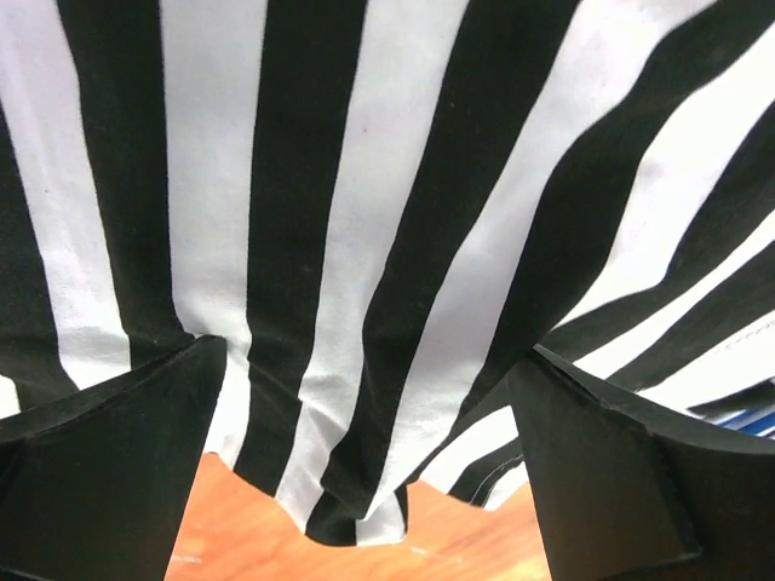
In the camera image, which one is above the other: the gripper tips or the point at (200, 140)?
The point at (200, 140).
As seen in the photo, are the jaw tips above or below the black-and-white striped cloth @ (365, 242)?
Below.
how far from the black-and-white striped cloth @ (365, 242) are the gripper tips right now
Roughly 0.046 metres.
